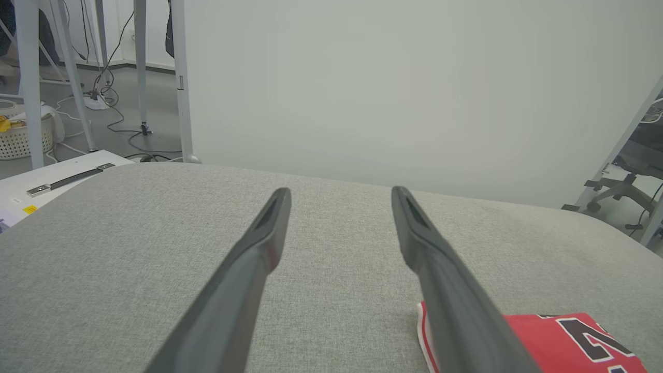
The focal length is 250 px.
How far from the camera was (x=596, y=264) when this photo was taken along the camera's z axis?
352 millimetres

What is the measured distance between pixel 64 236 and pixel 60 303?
0.092 metres

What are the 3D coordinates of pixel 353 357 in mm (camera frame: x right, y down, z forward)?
(18, 141, 195)

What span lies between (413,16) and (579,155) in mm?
573

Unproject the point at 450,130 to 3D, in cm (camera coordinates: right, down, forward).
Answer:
(28.2, -11.1, 59.6)

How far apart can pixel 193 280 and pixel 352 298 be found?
0.148m

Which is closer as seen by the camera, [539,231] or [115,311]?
[115,311]

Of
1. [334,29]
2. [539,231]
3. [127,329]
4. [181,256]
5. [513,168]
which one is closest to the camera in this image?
[127,329]

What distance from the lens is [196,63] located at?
50.5 cm

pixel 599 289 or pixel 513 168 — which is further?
pixel 513 168

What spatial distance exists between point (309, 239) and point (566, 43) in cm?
66.9

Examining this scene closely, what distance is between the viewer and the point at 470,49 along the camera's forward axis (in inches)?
20.33

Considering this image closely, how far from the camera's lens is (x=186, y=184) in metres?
0.359

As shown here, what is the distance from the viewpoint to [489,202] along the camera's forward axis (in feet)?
1.590

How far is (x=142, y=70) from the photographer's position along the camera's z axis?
1.173 metres

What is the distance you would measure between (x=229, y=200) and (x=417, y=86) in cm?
44.8

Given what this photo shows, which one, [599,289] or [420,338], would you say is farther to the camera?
[599,289]

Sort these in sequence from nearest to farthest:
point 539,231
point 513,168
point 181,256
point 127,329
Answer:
point 127,329 < point 181,256 < point 539,231 < point 513,168

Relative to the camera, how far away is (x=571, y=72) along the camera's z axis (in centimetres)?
54.0

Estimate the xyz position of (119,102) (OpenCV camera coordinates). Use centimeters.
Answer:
(-134.2, -47.9, 155.6)

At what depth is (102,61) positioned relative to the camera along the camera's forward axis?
5.907 ft

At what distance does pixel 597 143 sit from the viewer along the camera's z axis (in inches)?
24.48

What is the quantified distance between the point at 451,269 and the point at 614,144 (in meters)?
0.905
